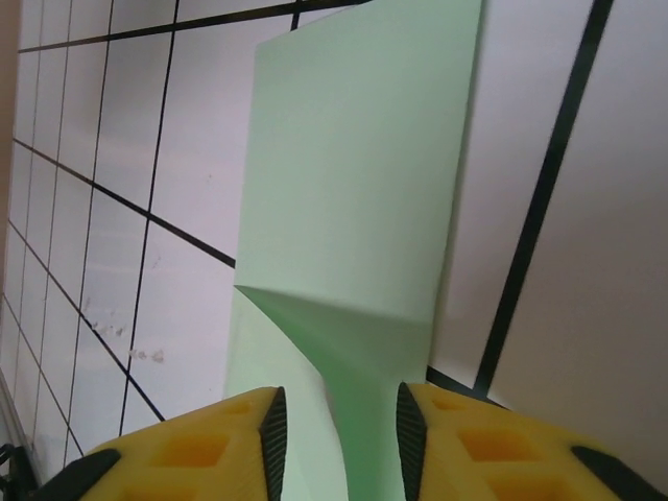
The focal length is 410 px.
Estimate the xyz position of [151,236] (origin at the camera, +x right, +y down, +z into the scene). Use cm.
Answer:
(-10.1, -1.0, 22.9)

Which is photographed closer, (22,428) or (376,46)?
(376,46)

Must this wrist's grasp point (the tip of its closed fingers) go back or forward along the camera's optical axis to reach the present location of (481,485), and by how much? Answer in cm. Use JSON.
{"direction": "back", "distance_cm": 3.8}

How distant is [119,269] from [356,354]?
19.6cm

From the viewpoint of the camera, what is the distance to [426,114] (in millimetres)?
111

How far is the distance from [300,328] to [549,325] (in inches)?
3.22

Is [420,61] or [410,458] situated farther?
[420,61]

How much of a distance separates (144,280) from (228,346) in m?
0.09

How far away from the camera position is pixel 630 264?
0.08 metres

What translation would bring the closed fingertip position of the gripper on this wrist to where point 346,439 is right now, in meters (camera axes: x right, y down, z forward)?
(0.002, 0.023, 0.035)

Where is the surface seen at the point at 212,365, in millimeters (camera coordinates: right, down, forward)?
(-54, 50, 185)

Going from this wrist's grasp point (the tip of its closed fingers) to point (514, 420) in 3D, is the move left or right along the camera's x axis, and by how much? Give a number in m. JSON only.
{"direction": "right", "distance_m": 0.029}

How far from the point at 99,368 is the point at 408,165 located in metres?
0.27

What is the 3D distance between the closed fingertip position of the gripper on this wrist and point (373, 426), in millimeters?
34

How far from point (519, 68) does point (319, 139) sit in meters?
0.07

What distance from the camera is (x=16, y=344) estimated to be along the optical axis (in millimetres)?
481

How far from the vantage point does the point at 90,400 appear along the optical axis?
0.980 ft

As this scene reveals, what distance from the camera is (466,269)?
10.4 cm

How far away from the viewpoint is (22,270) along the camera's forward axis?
0.46 metres

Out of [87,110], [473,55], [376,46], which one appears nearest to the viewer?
[473,55]

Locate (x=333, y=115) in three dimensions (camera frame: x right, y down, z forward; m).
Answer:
(0.000, -0.046, 0.135)

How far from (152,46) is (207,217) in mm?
116

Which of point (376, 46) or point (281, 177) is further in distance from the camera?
point (281, 177)

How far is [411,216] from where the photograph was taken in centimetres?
11.5

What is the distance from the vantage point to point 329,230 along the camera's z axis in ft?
0.45

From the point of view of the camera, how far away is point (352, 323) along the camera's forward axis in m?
0.13

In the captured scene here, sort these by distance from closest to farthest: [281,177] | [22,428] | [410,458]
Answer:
[410,458]
[281,177]
[22,428]
